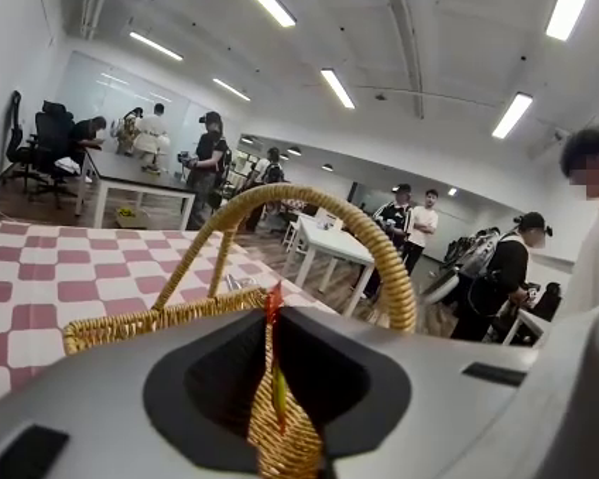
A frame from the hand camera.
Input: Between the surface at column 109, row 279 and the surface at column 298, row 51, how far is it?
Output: around 15.3 ft
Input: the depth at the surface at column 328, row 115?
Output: around 15.1 ft
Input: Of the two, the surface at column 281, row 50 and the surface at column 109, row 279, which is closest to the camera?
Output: the surface at column 109, row 279
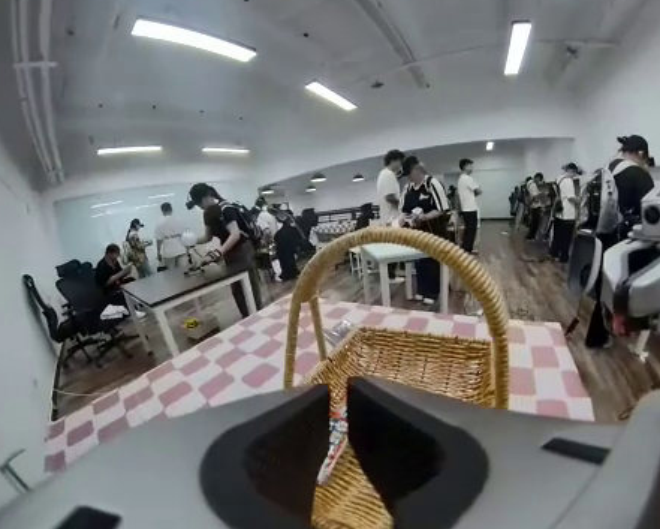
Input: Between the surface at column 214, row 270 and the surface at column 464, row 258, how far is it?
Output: around 6.5 ft
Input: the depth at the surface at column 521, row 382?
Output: around 1.1 ft
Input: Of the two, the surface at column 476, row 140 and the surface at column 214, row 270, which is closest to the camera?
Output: the surface at column 214, row 270
